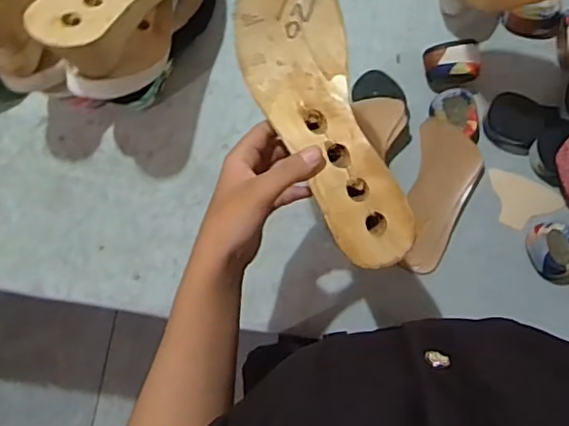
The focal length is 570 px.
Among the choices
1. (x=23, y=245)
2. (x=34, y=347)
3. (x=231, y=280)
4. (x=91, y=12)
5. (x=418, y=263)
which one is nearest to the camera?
(x=231, y=280)

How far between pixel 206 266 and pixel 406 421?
7.65 inches

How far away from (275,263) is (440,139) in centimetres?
22.7

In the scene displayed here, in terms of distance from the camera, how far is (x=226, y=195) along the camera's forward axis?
42.6 cm

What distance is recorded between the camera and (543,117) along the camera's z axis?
591mm

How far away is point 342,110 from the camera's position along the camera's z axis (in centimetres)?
42.9

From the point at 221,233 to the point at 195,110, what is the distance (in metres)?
0.308

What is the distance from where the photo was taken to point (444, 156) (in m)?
0.616

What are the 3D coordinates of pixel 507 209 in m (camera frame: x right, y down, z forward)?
(0.249, -0.004, 0.622)

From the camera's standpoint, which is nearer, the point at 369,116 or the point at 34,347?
the point at 369,116

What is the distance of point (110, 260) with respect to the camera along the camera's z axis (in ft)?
2.171

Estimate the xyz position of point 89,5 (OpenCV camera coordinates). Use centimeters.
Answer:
(-16.3, -17.6, 50.1)

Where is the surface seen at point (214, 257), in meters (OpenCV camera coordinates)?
(-0.050, 0.032, 0.421)

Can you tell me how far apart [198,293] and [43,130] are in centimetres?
38.9

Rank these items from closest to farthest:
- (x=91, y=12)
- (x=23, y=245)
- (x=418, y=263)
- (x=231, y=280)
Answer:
(x=231, y=280)
(x=91, y=12)
(x=418, y=263)
(x=23, y=245)

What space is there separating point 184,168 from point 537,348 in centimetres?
44.6

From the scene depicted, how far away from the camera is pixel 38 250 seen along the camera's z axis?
2.224 feet

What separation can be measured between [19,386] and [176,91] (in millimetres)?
1024

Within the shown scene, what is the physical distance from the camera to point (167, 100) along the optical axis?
2.276ft

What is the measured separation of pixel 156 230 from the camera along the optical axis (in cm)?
66.0

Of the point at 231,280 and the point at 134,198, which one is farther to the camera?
the point at 134,198

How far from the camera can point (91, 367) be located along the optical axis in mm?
1455

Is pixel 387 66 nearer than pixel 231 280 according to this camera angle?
No
